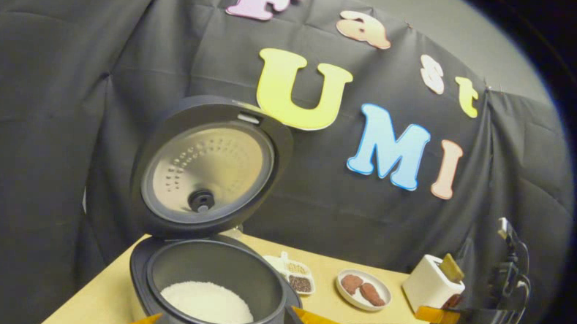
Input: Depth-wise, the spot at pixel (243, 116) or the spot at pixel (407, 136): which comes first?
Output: the spot at pixel (243, 116)
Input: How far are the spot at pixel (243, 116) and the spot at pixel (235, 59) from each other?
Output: about 24.3 inches
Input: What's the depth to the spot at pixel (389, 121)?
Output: about 34.7 inches
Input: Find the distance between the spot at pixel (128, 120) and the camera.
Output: about 27.2 inches
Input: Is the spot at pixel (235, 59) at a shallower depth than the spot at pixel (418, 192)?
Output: yep
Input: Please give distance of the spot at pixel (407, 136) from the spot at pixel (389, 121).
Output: about 4.3 inches
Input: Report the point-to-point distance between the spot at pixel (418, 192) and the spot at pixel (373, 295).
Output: about 22.4 inches
